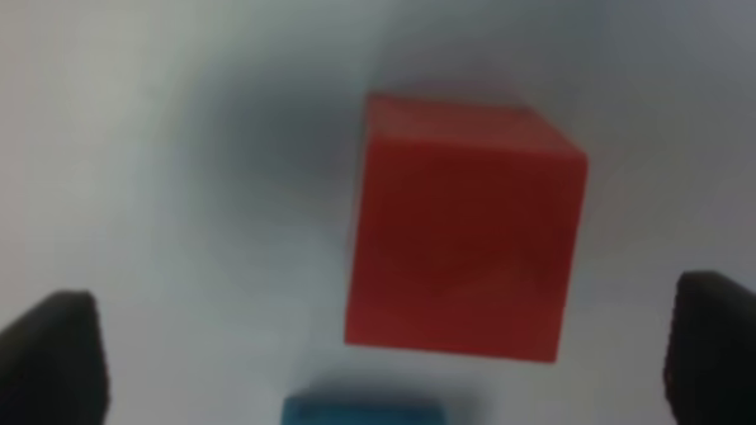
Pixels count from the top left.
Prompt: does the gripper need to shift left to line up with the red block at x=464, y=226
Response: No.

